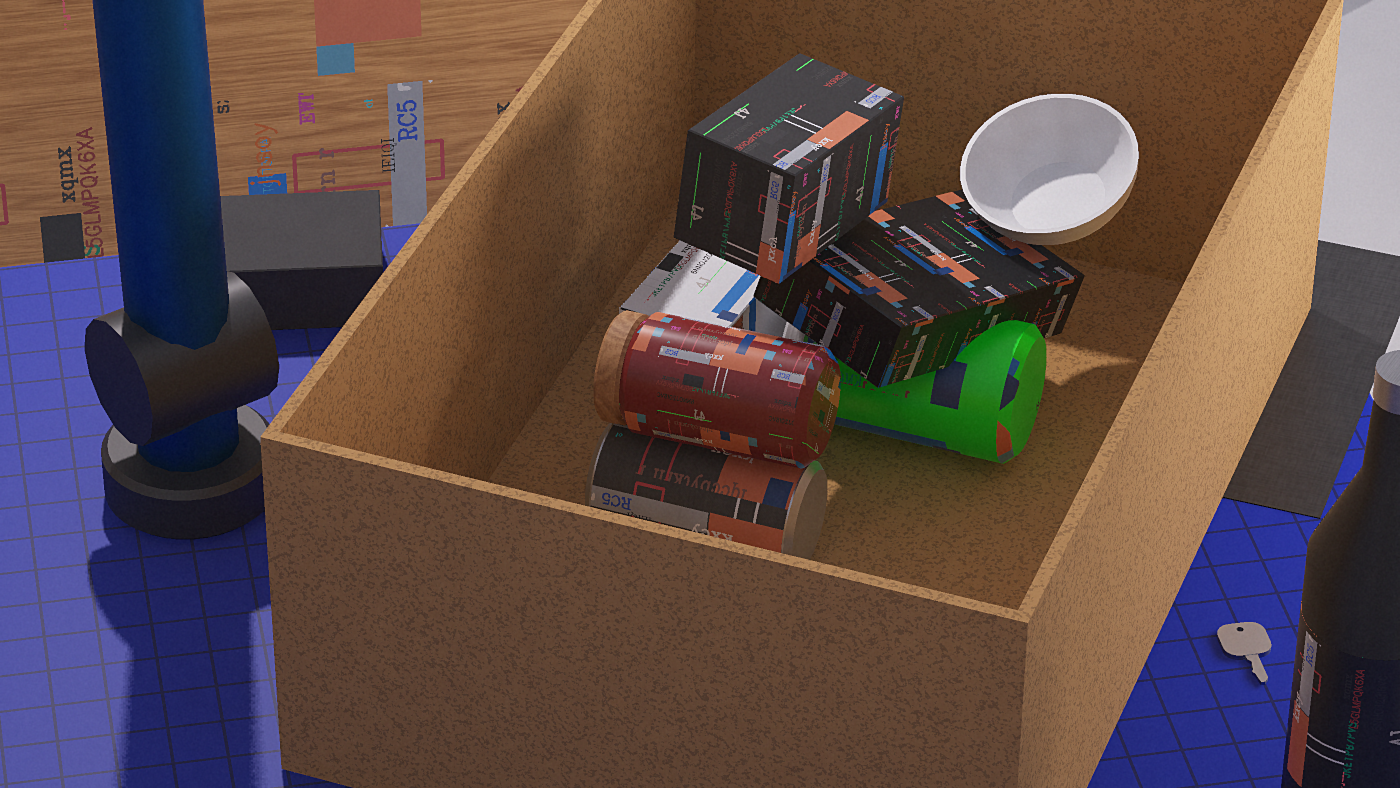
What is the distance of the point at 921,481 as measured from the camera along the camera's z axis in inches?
103.10

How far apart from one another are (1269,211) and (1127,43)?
0.185 m

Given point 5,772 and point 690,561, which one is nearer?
point 690,561

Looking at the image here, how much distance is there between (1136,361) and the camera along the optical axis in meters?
2.712

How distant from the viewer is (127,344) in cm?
251.0

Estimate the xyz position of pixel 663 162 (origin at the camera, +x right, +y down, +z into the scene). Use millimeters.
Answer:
(-22, -141, 2798)

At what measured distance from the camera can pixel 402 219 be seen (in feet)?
10.578

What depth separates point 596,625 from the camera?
2282mm

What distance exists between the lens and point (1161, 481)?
242.5cm

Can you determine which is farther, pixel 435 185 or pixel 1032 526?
pixel 435 185

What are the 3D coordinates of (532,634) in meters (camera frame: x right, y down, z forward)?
(-0.084, 0.120, 2.302)

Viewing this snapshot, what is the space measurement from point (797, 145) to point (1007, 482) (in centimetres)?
24.5

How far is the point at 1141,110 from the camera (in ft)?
8.909

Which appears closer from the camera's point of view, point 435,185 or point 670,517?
point 670,517

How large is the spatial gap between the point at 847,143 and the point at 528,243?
195mm

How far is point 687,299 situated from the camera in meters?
2.618

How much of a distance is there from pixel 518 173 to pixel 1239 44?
0.436m
